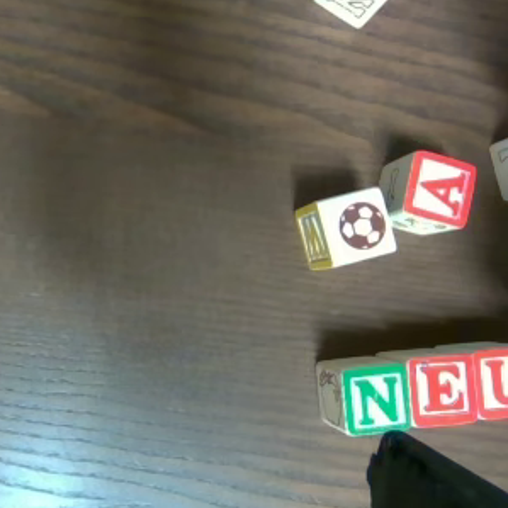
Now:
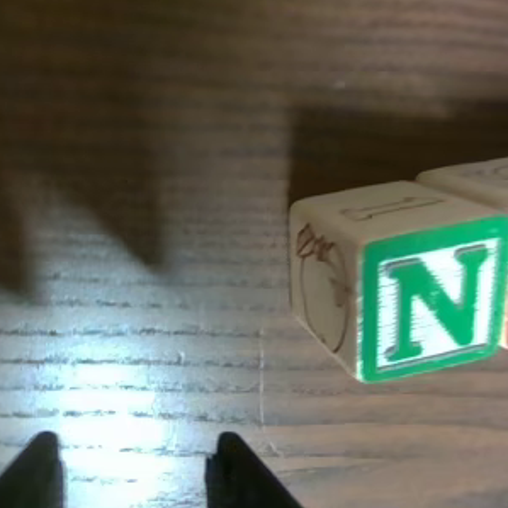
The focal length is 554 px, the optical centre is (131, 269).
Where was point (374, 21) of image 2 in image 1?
[347, 288]
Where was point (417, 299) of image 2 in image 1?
[369, 397]
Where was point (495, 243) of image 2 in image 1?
[399, 376]
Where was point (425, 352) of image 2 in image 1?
[376, 423]
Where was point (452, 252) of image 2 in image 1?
[381, 378]
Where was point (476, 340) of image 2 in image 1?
[399, 420]
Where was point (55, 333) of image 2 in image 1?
[207, 415]
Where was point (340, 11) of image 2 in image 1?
[332, 284]
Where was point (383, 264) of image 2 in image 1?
[352, 380]
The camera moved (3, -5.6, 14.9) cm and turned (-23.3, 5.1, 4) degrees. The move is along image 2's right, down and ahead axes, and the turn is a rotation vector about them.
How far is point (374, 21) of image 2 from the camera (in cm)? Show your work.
Same point in image 1: (347, 288)
Lens distortion: small
Without the rotation = (347, 288) rotated by (23.3, -5.1, -4) degrees = (298, 41)
Disparity in x = 298 − 374 = -76 px
Pixels from centre = 298 − 131 = 167 px
Depth = (focal length × move right − pixels from centre × move ahead) ÷ disparity = (554 × 3 − 167 × 14.9) ÷ (-76) = (1662 − 2488.3) ÷ (-76) = -826.3 ÷ (-76) = 10.9 cm
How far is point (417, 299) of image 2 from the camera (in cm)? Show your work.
Same point in image 1: (369, 397)
Lens distortion: small
Without the rotation = (369, 397) rotated by (23.3, -5.1, -4) degrees = (311, 153)
Disparity in y = 153 − 299 = -146 px
Pixels from centre = 153 − 269 = -116 px
Depth = (focal length × move down − pixels from centre × move ahead) ÷ disparity = (554 × (-5.6) − (-116) × 14.9) ÷ (-146) = (-3102.4 − (-1728.4)) ÷ (-146) = -1374 ÷ (-146) = 9.4 cm
